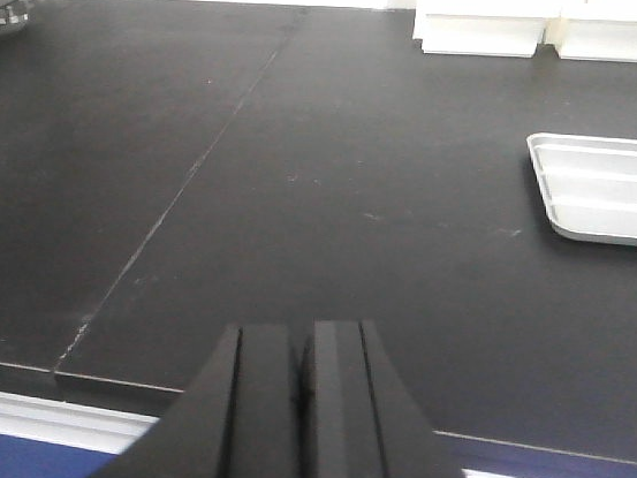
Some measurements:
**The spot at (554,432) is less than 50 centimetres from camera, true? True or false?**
True.

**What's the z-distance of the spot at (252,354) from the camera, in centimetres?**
10.4

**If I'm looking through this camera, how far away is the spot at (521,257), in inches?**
14.7

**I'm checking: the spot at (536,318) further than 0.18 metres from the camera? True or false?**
True.

